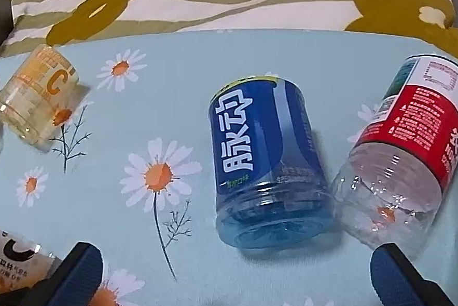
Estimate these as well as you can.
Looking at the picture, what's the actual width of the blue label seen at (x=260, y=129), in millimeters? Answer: 56
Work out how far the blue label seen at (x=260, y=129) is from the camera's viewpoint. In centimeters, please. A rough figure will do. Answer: 17
